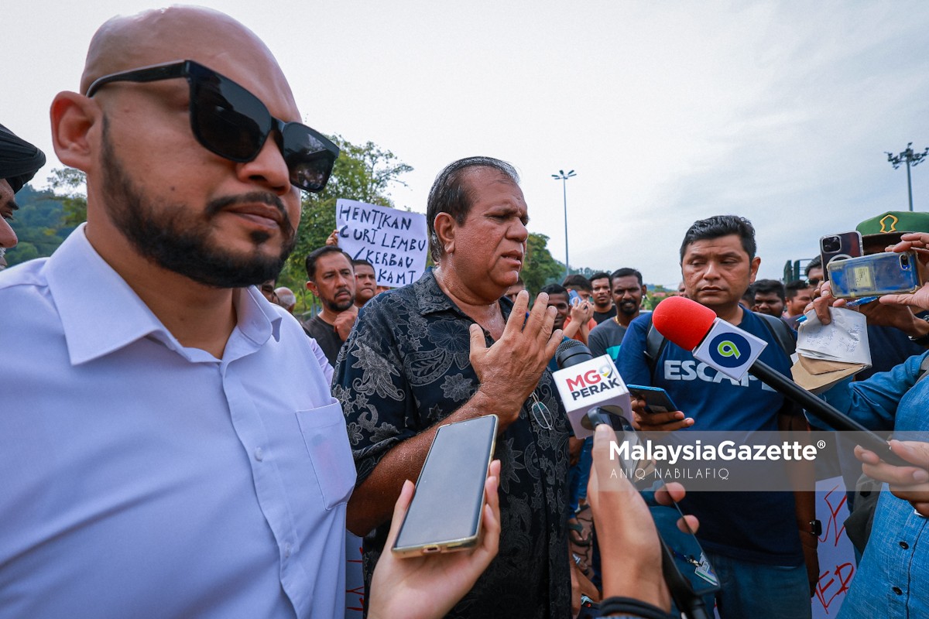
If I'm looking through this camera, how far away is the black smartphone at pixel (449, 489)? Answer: 0.461 m
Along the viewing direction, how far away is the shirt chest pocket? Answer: 0.555 m
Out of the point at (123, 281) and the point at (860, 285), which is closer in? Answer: the point at (123, 281)
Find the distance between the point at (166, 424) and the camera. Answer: 0.437 m
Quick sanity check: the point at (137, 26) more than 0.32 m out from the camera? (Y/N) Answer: Y
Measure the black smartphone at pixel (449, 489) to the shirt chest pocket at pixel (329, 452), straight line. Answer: 0.154 m
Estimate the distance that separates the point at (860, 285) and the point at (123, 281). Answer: 0.890 m
